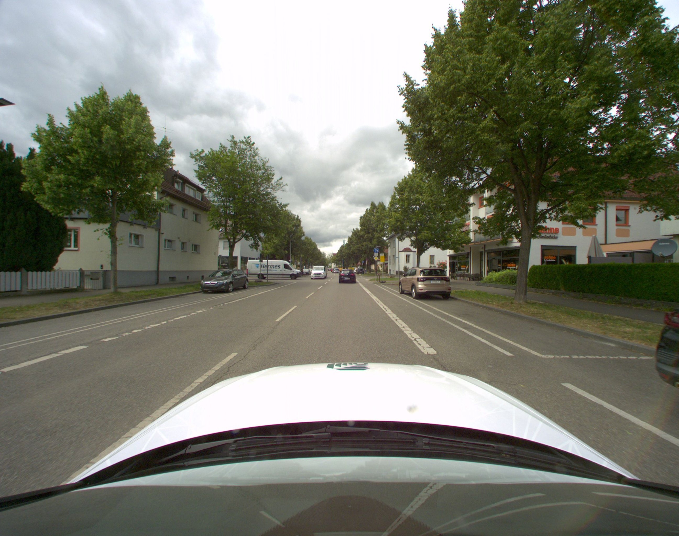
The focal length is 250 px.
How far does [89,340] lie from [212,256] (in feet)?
75.2

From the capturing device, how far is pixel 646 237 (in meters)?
20.5

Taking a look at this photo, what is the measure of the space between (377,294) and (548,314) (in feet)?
26.1

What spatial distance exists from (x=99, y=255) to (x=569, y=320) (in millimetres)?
22069

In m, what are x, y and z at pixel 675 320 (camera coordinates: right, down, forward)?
(3.21, 0.52, 2.46)

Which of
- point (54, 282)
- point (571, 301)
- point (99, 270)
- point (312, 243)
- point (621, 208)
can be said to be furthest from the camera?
point (312, 243)

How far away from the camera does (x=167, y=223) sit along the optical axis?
19671 millimetres

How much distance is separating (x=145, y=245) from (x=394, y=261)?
137 ft

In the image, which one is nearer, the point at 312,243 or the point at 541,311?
the point at 541,311

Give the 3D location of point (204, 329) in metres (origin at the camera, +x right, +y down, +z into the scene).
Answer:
(-3.42, 1.53, 6.21)

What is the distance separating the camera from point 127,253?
634 inches

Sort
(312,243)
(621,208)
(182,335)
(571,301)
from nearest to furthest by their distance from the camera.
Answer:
(182,335) < (571,301) < (621,208) < (312,243)

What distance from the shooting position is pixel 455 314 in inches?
323

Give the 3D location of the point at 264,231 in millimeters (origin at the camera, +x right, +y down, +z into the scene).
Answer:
(-7534, -3283, 24177)

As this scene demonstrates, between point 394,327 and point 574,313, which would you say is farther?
point 574,313

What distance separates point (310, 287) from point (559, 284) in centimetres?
1529

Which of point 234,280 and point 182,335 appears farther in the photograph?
point 234,280

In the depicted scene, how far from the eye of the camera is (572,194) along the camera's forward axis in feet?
26.0

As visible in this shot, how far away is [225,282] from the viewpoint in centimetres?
1587

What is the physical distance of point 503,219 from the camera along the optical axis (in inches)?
461

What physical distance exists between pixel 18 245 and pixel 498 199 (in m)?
20.9

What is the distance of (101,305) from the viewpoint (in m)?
9.72

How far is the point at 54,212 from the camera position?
10.5 metres
